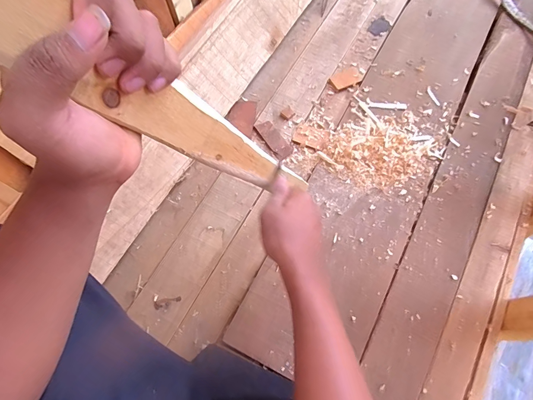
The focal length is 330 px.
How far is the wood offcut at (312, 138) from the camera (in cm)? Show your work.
Edges: (294, 132), (326, 142)
True size ≈ 6.6 cm
Apparent size = sqrt((326 - 294)^2 + (142 - 132)^2) = 34 px
Depth = focal length * true size / apparent size = 330 * 6.6 / 34 = 64.1 cm
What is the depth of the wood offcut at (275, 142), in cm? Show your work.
Edges: (260, 123), (288, 156)
True size ≈ 8.5 cm
Apparent size = sqrt((288 - 260)^2 + (156 - 123)^2) = 43 px
Depth = focal length * true size / apparent size = 330 * 8.5 / 43 = 65.2 cm
